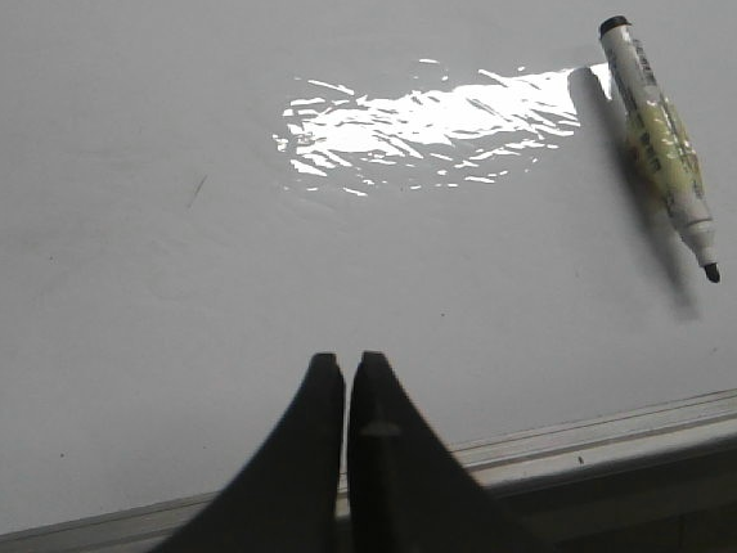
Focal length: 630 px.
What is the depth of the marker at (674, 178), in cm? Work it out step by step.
True size ~ 12.7 cm
Opposite edges: (604, 22), (720, 278)
Size in pixels = sqrt((720 - 604)**2 + (278 - 22)**2) = 281 px
Depth = focal length * true size / size in pixels = 630 * 12.7 / 281 = 28.5 cm
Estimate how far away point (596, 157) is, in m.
0.30
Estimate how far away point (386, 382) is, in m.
0.10
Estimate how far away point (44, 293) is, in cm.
26.3
